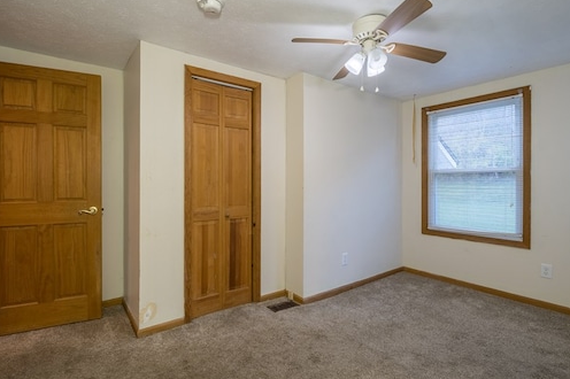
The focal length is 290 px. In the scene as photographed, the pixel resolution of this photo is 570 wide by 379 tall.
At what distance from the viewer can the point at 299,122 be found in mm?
3140

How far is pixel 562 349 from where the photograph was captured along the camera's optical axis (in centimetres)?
240

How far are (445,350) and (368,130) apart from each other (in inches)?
98.0

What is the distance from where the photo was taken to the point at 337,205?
345cm

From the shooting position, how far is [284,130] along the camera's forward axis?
10.8 feet

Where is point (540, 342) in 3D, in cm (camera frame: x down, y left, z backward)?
(121, -201, -249)

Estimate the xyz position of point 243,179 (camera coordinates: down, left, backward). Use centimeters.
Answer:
(-11, 44, -301)

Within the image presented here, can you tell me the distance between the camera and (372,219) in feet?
12.8

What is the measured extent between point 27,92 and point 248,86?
6.36 feet

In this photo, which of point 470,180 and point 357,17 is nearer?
point 357,17

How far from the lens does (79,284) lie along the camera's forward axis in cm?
254

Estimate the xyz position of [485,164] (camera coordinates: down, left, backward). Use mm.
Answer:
(-296, -2322, -3587)

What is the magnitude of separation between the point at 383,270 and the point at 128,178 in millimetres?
3320

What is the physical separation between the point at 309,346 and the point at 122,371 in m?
1.33

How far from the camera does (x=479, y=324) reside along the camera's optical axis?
9.09ft

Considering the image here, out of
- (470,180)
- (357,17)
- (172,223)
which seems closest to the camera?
(357,17)

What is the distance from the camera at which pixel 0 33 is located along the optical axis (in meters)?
2.11

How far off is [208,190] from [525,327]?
307 centimetres

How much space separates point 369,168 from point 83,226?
10.6 feet

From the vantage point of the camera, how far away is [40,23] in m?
1.98

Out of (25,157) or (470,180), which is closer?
(25,157)

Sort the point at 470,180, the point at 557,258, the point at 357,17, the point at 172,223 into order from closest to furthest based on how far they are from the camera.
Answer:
the point at 357,17, the point at 172,223, the point at 557,258, the point at 470,180

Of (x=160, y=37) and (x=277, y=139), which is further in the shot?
(x=277, y=139)
